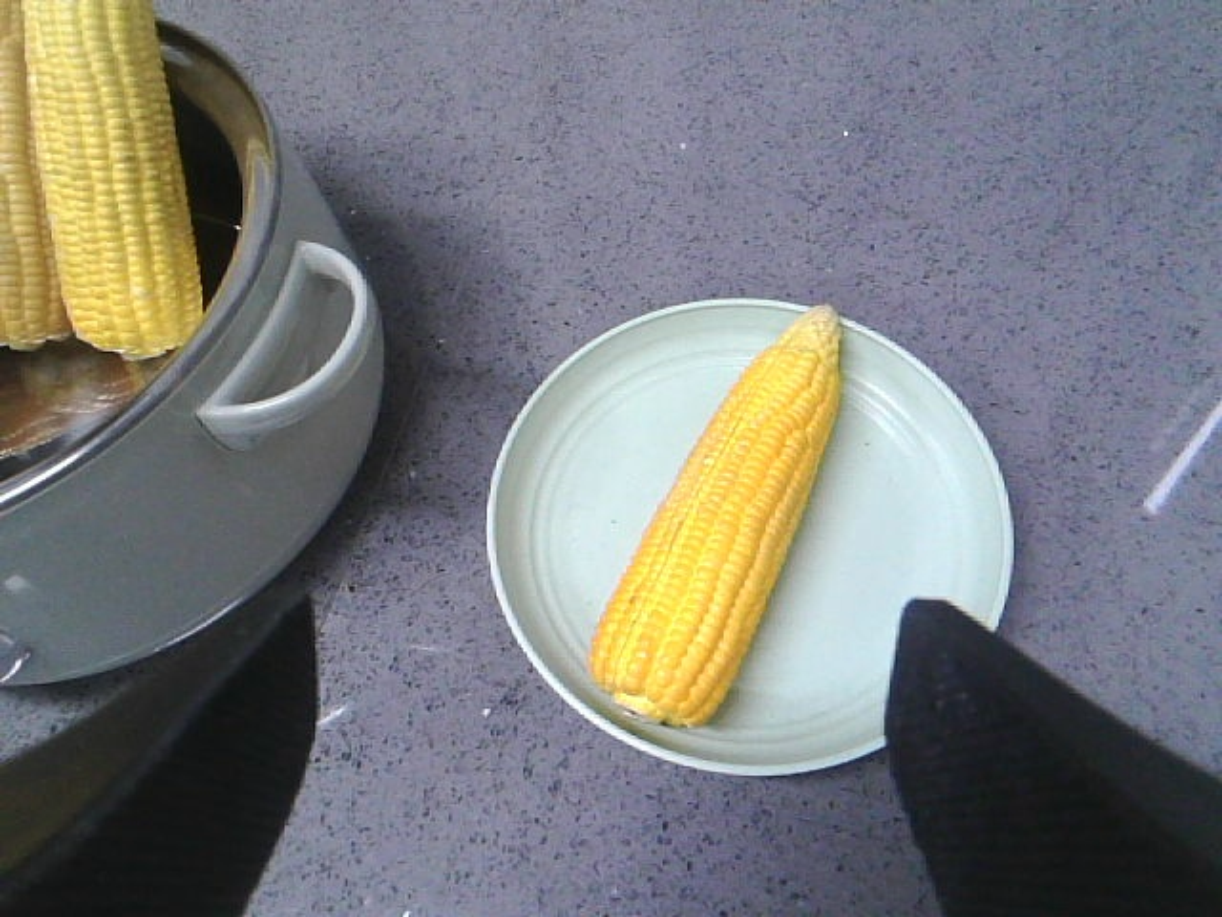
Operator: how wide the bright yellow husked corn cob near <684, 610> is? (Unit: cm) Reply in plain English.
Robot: The real-world width of the bright yellow husked corn cob near <684, 610> is close to 4.8 cm.
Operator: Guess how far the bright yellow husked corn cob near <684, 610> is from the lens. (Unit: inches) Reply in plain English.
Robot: The distance from the camera to the bright yellow husked corn cob near <684, 610> is 12.8 in.
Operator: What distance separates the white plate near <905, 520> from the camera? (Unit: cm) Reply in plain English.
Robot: From the lens, the white plate near <905, 520> is about 37.5 cm away.
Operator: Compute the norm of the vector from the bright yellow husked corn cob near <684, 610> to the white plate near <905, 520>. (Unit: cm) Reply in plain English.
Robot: The segment joining the bright yellow husked corn cob near <684, 610> and the white plate near <905, 520> has a length of 10.6 cm.
